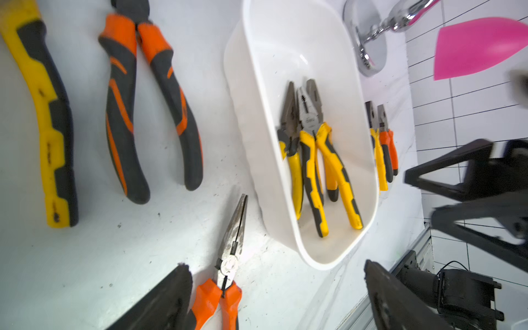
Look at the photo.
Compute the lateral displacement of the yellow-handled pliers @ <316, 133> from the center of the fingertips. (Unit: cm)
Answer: Right by 5.3 cm.
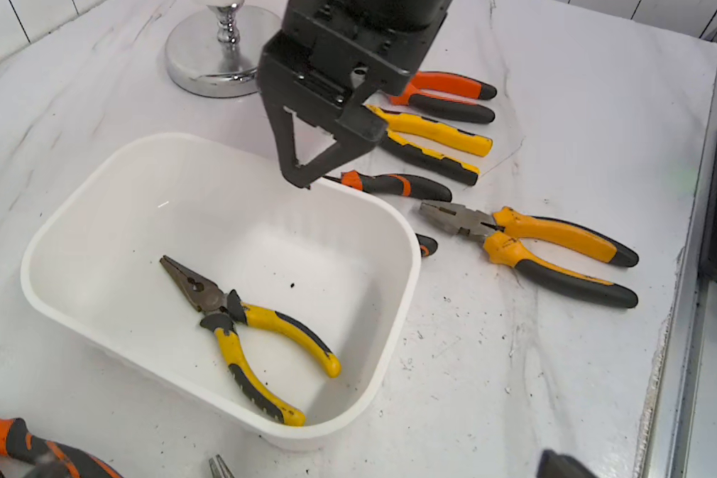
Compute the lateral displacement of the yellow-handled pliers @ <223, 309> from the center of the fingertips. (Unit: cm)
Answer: Left by 4.9 cm.
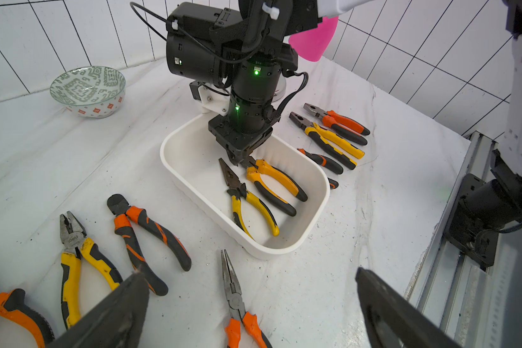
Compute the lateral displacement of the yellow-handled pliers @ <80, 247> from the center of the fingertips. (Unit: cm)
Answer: Left by 20.4 cm.
